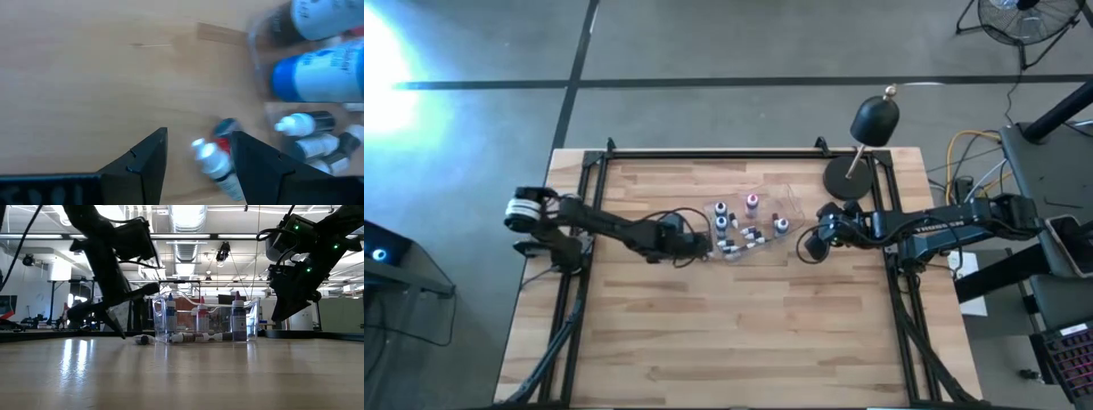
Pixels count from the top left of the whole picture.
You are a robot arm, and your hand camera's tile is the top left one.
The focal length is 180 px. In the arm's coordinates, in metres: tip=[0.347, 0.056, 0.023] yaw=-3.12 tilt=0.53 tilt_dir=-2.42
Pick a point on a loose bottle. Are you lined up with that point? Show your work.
Loose bottle: at (216, 162)
Going straight down, the gripper lands at: (185, 131)
Offset right in the image ≈ 0.016 m
Offset up in the image ≈ -0.020 m
Image right, in the arm's axes = (cos(yaw), sin(yaw)) = (cos(-3.12), sin(-3.12)) = (-1.000, -0.022)
Image up, in the arm's axes = (-sin(yaw), cos(yaw)) = (0.022, -1.000)
Move = offset right × image right + offset up × image up = 0.016 × (-1.000, -0.022) + (-0.020) × (0.022, -1.000) = (-0.016, 0.020) m
Goal = tip + move = (0.347, 0.056) + (-0.016, 0.020) = (0.331, 0.076) m
Distance to move = √((-0.016)² + 0.020²) = 0.026 m
Lined up (within 0.02 m)? 0.026 ≥ 0.02, so no
